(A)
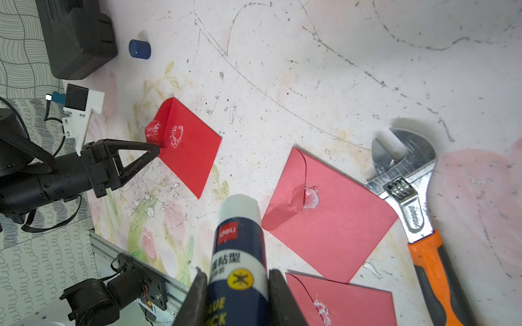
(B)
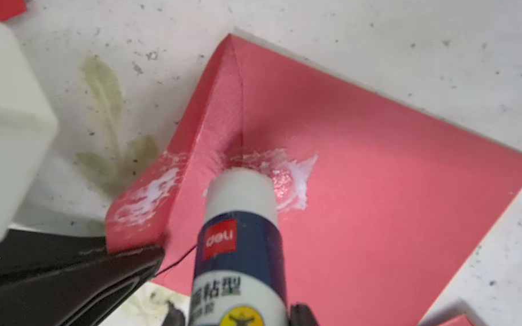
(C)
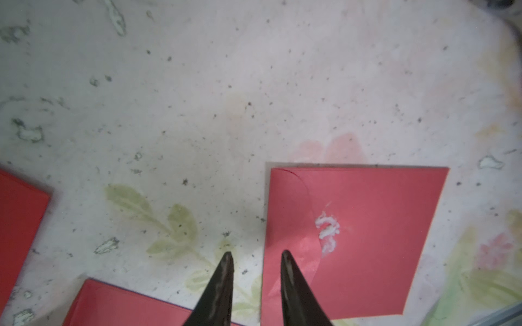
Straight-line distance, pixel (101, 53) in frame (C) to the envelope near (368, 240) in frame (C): 17.0 centimeters.
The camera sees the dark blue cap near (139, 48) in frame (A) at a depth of 33.1 centimeters.
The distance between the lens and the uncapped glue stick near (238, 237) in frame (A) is 9.7 centimeters.
